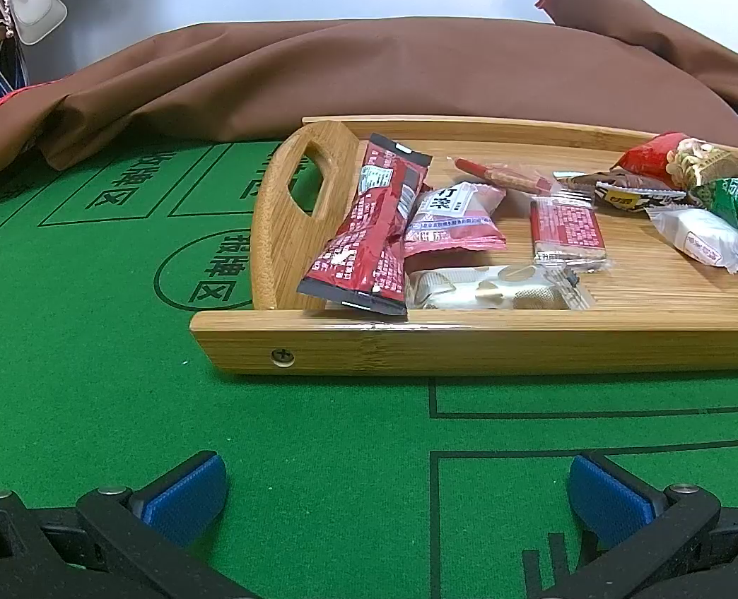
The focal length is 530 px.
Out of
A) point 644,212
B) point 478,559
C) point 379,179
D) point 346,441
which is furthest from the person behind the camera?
point 644,212

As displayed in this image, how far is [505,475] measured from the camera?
0.153 meters

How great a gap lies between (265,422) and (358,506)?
1.86 inches

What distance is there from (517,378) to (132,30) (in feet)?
3.378

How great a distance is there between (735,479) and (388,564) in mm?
121

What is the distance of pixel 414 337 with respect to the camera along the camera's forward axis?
173 mm

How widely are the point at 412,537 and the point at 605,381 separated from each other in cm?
9.6

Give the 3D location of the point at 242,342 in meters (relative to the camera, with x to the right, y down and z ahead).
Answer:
(-0.043, 0.015, 0.177)

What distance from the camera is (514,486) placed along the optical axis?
0.149m

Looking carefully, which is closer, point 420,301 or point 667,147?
point 420,301

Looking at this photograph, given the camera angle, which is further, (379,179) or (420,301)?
(379,179)

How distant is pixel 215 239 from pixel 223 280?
0.151 ft

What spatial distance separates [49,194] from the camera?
1.222 ft

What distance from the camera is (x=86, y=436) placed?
0.560ft

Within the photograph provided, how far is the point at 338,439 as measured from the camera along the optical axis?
6.66 inches

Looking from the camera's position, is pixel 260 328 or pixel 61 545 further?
pixel 260 328

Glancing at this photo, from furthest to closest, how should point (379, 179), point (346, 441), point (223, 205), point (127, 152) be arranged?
point (127, 152)
point (223, 205)
point (379, 179)
point (346, 441)

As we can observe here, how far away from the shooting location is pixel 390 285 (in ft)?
0.591

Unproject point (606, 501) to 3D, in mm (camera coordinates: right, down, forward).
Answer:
(57, 48, 111)

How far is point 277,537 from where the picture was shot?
0.139m

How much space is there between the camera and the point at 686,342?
16.9 centimetres

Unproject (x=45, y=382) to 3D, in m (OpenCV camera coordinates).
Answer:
(-0.140, 0.033, 0.195)

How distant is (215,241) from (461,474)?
0.192 metres
